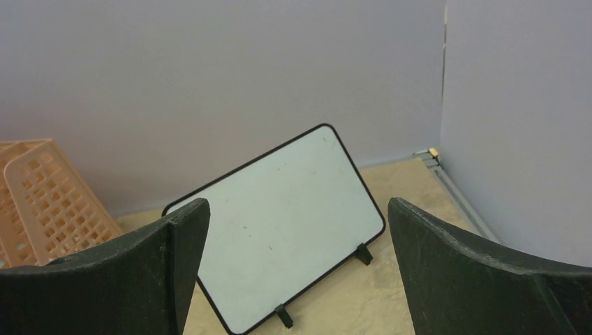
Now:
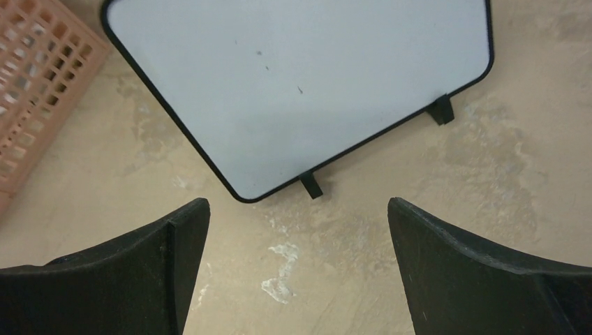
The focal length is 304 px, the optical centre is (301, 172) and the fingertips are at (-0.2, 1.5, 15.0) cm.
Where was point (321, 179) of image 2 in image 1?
[292, 314]
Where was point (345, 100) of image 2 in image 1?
[299, 252]
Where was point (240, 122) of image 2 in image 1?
[233, 271]
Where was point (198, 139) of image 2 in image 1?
[205, 284]
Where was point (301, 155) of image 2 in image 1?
[275, 292]
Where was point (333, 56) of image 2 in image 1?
[288, 226]
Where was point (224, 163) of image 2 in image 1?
[221, 304]
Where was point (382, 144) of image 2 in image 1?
[331, 284]
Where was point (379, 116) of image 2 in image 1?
[323, 260]
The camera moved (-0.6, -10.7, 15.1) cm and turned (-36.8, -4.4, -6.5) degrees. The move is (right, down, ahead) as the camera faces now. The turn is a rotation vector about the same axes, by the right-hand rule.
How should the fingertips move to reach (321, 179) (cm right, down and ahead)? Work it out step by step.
Same point in image 1: (292, 314)
Lens distortion: small
Without the rotation = (292, 314) rotated by (36.8, 4.4, 6.5) degrees = (312, 109)
Shift in y = 109 − 179 = -70 px
Pixels from centre = 109 − 172 = -63 px
Depth = (focal length × move down − pixels from centre × move ahead) / shift = (304 × (-10.7) − (-63) × 15.1) / (-70) = (-3252.8 − (-951.3)) / (-70) = -2301.5 / (-70) = 32.9 cm
Right of the camera = (x − centre x) × depth / focal length = (321 − 301) × 32.9 / 304 = 2.2 cm
Down from the camera = (y − centre y) × depth / focal length = (179 − 172) × 32.9 / 304 = 0.8 cm
Offset = (right, down, depth) − fingertips = (2.2, 0.8, 32.9) − (-0.2, 1.5, 15.0) = (2.4, -0.7, 17.9) cm
Would closing now pinch that exact spot? no
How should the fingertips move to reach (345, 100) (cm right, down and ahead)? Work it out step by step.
Same point in image 1: (299, 252)
Lens distortion: small
Without the rotation = (299, 252) rotated by (36.8, 4.4, 6.5) degrees = (326, 50)
Shift in y = 50 − 100 = -50 px
Pixels from centre = 50 − 172 = -122 px
Depth = (focal length × move down − pixels from centre × move ahead) / shift = (304 × (-10.7) − (-122) × 15.1) / (-50) = (-3252.8 − (-1842.2)) / (-50) = -1410.6 / (-50) = 28.2 cm
Right of the camera = (x − centre x) × depth / focal length = (345 − 301) × 28.2 / 304 = 4.1 cm
Down from the camera = (y − centre y) × depth / focal length = (100 − 172) × 28.2 / 304 = -6.7 cm
Offset = (right, down, depth) − fingertips = (4.1, -6.7, 28.2) − (-0.2, 1.5, 15.0) = (4.3, -8.2, 13.2) cm
Would closing now pinch that exact spot? no
